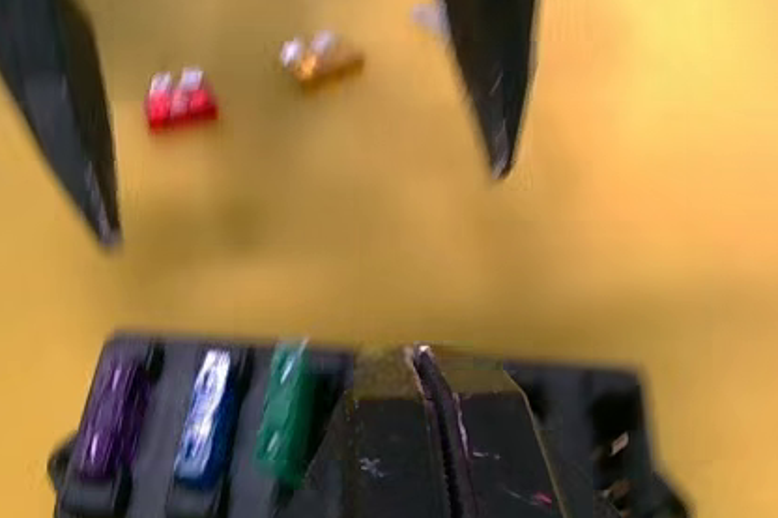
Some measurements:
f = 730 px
Q: If the red fuse at x=180, y=96 drifted to the left in the image, would it gain clearance from the amber fuse at x=318, y=55?
A: yes
Q: Does the red fuse at x=180, y=96 appear somewhere other than left of the photo's centre?
A: no
